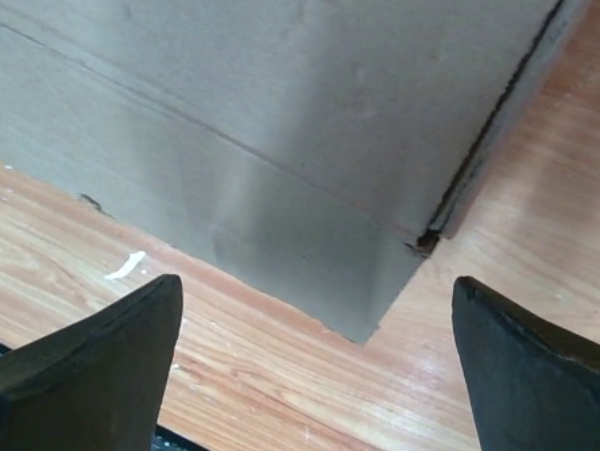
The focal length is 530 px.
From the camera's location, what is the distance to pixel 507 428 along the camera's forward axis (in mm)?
103

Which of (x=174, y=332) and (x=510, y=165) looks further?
(x=510, y=165)

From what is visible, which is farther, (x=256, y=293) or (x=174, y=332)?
(x=256, y=293)

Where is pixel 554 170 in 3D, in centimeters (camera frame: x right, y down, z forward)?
(8.0, -1.7, 16.1)

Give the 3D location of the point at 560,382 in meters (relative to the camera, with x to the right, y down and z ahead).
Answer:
(0.041, 0.025, 0.080)

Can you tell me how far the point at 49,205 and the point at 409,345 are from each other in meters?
0.18

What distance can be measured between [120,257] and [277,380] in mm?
96

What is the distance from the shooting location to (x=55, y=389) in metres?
0.08

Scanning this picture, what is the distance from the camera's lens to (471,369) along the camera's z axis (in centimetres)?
12.9

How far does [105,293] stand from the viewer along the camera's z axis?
275 mm

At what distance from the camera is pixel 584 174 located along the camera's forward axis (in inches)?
6.25

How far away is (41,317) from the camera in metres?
0.31

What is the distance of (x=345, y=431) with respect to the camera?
0.26 m

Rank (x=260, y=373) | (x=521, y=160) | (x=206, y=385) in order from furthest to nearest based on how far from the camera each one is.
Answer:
(x=206, y=385)
(x=260, y=373)
(x=521, y=160)

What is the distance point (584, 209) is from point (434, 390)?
10.2 centimetres

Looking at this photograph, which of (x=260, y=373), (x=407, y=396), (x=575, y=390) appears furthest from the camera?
(x=260, y=373)

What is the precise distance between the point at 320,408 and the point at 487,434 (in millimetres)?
148

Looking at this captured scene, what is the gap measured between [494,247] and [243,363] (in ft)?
0.45

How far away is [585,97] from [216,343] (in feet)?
0.63

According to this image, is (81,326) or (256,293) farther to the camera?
(256,293)

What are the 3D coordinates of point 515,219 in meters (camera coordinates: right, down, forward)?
(0.073, -0.002, 0.174)

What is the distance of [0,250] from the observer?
29.1cm

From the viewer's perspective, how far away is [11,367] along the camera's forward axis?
8.5 cm
